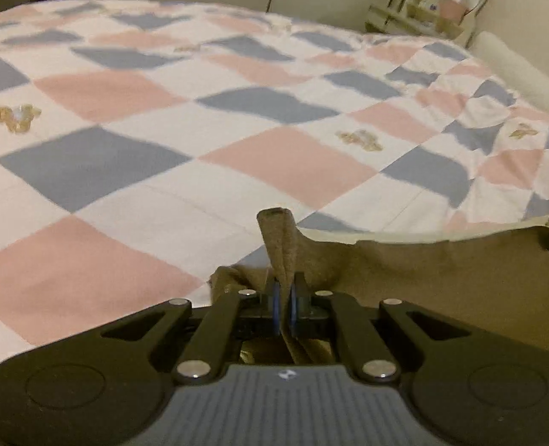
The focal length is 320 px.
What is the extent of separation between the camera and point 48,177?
0.256 m

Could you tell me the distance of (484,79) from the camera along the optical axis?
0.704 metres

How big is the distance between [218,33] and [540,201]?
30.34 inches

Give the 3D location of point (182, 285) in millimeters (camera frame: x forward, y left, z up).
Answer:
(238, 71, -49)

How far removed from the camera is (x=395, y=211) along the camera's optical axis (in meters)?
0.361

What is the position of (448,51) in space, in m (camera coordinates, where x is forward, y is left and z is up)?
(0.824, -0.573, 0.561)

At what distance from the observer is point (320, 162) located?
1.231 feet

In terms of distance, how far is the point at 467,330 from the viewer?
2.78 inches

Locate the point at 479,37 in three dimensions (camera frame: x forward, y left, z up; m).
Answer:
(1.071, -0.960, 0.860)

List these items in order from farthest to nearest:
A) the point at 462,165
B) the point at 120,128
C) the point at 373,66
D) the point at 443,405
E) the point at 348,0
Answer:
1. the point at 348,0
2. the point at 373,66
3. the point at 462,165
4. the point at 120,128
5. the point at 443,405

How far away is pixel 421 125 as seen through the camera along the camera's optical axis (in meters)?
0.547

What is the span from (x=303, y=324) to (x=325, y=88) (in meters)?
0.526

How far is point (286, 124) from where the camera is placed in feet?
1.342

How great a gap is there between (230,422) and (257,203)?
0.263m

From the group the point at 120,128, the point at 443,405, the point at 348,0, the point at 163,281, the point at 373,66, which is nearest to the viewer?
the point at 443,405

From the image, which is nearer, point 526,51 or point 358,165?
point 358,165

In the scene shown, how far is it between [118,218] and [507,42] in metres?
1.661

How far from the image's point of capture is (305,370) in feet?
0.208

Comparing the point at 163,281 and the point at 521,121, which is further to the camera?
the point at 521,121

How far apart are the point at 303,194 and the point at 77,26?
65.3 cm

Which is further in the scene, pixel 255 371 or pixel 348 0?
pixel 348 0

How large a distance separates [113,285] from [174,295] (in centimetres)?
4.9

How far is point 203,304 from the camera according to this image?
233 mm
